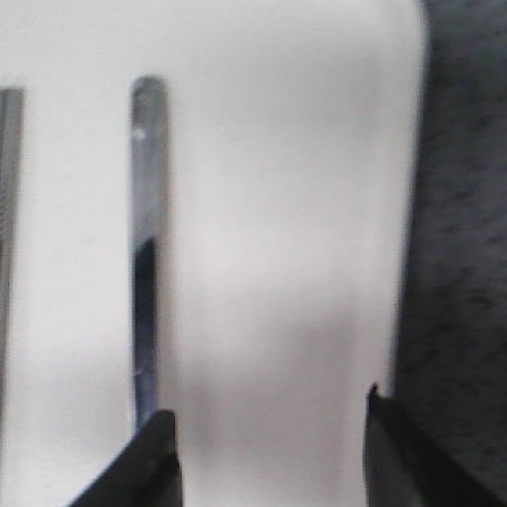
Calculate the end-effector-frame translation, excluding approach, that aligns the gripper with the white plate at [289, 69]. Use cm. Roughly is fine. 0 cm to the right, 6 cm up.
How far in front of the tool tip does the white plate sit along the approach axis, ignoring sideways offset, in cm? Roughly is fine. 9 cm.
